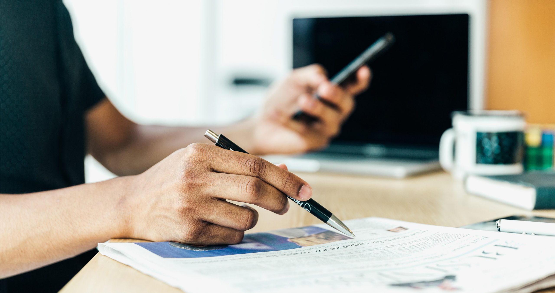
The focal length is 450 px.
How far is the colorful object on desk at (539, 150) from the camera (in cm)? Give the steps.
Edges: (539, 125), (539, 170)
Actual size ~ 9.4 cm
Size in pixels = 170 - 125 = 45 px
Distance = focal length * actual size / size in pixels = 450 * 9.4 / 45 = 94.0 cm
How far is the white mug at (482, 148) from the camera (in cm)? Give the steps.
Edges: (439, 144), (523, 144)
Actual size ~ 16.1 cm
Size in pixels = 523 - 439 = 84 px
Distance = focal length * actual size / size in pixels = 450 * 16.1 / 84 = 86.3 cm
